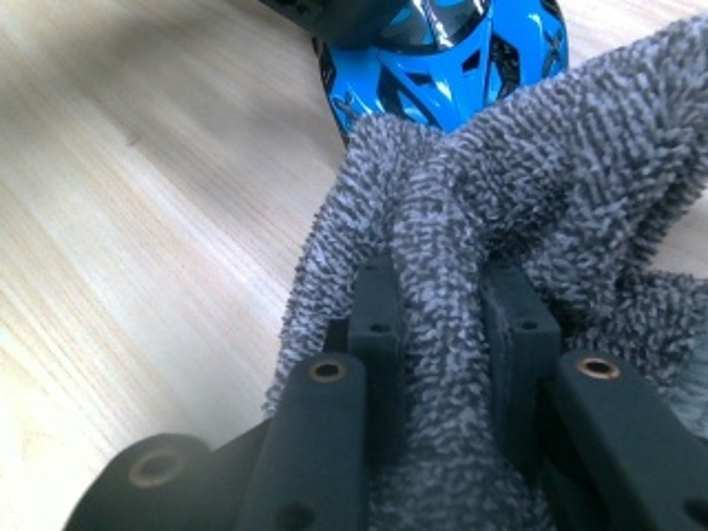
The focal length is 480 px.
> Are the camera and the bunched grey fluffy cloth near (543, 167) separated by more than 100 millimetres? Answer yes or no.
No
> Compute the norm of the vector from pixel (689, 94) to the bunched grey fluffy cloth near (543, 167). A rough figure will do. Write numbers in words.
Twenty-four millimetres
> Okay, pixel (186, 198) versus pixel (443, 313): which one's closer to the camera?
Pixel (443, 313)
